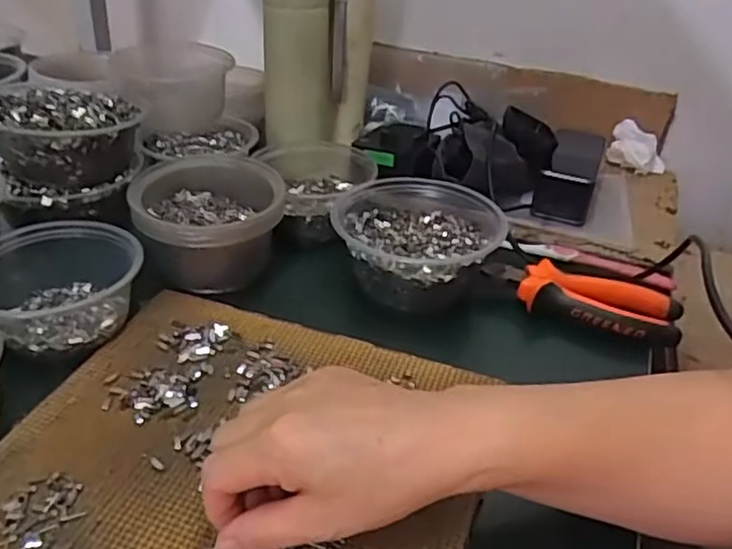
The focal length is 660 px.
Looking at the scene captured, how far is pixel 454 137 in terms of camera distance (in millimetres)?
659

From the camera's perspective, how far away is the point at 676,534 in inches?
13.24

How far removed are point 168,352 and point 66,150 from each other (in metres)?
0.19

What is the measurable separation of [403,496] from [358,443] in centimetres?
3.2

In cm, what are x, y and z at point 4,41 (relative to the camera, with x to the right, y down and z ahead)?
(-46.2, -29.8, 84.6)

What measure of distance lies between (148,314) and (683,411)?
35.6 centimetres

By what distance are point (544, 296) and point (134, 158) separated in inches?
14.79

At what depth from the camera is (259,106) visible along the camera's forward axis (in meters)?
0.71

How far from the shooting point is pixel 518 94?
2.570ft

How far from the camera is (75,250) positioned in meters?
0.49

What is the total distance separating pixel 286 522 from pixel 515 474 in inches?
4.20

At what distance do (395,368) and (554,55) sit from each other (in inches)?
18.88

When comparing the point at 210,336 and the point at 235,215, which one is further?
the point at 235,215

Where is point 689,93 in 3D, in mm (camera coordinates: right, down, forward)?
(338, -189, 691)

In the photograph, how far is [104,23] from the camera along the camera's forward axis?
87.3cm

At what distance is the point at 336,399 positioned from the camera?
1.026 ft

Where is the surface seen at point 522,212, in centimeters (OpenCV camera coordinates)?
(14.7, -5.8, 62.2)

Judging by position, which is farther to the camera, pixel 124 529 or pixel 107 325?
pixel 107 325

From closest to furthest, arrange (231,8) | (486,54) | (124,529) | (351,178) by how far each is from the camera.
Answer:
1. (124,529)
2. (351,178)
3. (486,54)
4. (231,8)

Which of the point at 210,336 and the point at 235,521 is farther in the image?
the point at 210,336

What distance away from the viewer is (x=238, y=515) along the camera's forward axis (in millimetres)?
320

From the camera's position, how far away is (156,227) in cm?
47.0

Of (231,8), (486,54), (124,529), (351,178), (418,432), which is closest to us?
(418,432)
